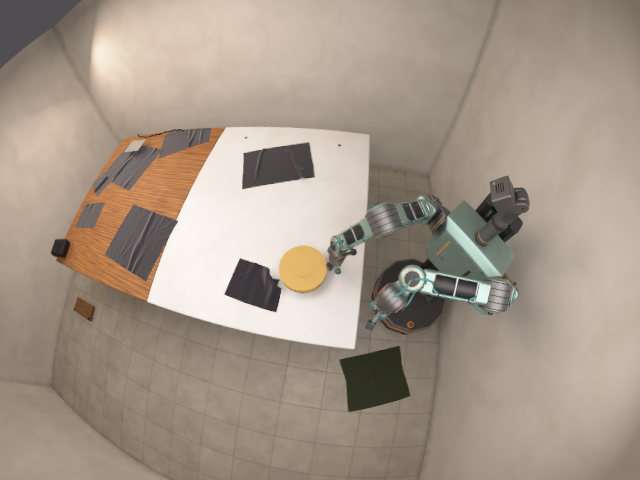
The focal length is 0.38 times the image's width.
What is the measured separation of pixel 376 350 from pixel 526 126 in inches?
71.36

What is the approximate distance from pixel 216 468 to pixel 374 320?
1.992 m

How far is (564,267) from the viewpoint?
0.620 m

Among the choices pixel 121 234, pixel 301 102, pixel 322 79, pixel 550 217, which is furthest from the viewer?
pixel 301 102

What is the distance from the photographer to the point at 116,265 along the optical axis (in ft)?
4.074

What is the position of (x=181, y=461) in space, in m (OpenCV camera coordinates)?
(-1.184, 1.894, 1.201)

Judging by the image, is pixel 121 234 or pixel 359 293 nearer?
pixel 359 293

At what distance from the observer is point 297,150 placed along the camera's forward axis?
1.633 m

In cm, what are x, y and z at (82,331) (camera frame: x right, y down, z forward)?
(-268.8, 103.5, 165.3)

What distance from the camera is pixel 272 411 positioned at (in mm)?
1491

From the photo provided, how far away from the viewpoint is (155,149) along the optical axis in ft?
5.689

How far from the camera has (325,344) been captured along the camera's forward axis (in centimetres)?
106.5

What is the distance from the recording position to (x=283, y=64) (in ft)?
5.267

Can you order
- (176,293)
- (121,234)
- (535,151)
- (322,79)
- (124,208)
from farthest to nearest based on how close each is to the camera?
1. (322,79)
2. (124,208)
3. (121,234)
4. (176,293)
5. (535,151)

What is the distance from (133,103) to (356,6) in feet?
8.385

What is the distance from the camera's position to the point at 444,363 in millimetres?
1522

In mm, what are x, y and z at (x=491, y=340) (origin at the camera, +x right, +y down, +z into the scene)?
(966, 566, 1045)

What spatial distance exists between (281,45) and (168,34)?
1.060 m

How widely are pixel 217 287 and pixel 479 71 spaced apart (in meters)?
2.338

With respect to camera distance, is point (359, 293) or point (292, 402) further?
point (292, 402)

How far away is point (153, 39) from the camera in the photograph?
1.267 m

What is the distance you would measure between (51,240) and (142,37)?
8.013 feet

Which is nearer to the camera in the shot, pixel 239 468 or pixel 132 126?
pixel 239 468
